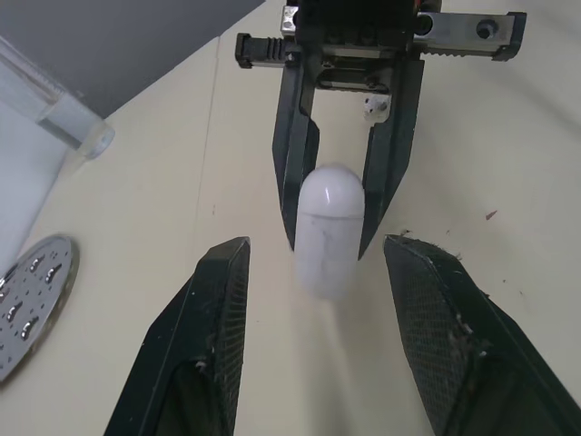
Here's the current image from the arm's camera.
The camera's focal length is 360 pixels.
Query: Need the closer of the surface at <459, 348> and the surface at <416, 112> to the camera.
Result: the surface at <459, 348>
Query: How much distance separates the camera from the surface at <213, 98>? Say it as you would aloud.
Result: four hundred seventy-five millimetres
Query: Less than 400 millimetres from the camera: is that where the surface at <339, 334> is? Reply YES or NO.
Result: YES
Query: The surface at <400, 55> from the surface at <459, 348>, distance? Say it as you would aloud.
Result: one hundred ten millimetres
